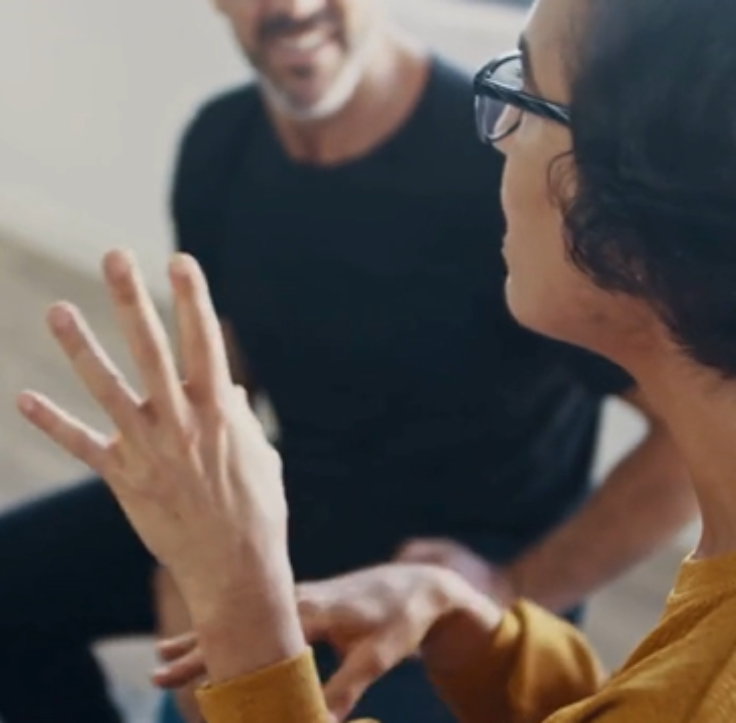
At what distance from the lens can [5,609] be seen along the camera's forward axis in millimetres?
1321

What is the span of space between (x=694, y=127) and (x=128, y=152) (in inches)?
106

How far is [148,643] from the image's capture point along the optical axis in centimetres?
195

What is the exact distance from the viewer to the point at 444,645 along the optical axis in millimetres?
977

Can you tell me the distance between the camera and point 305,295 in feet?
4.34

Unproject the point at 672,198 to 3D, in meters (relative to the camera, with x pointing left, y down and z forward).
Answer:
(-0.14, -0.08, 0.64)

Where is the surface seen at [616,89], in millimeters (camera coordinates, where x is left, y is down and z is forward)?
(-116, -127, 643)

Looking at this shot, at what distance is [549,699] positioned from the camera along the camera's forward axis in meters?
0.95

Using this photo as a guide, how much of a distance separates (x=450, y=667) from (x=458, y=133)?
1.74 ft

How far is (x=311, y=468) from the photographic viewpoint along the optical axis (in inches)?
52.9

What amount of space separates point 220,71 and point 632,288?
7.50 ft

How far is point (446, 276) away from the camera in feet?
4.16

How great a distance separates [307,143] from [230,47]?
5.04ft

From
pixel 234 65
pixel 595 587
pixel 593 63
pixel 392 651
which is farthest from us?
pixel 234 65

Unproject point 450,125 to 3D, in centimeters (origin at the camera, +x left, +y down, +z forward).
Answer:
(-8, -22, 128)

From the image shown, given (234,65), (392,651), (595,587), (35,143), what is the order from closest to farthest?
(392,651), (595,587), (234,65), (35,143)

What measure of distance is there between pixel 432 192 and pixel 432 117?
8 cm

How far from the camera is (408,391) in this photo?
51.0 inches

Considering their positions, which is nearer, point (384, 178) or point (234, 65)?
point (384, 178)

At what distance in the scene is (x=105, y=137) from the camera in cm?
323

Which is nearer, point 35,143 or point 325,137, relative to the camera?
point 325,137

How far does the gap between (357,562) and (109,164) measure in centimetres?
218

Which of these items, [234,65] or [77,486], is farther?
[234,65]
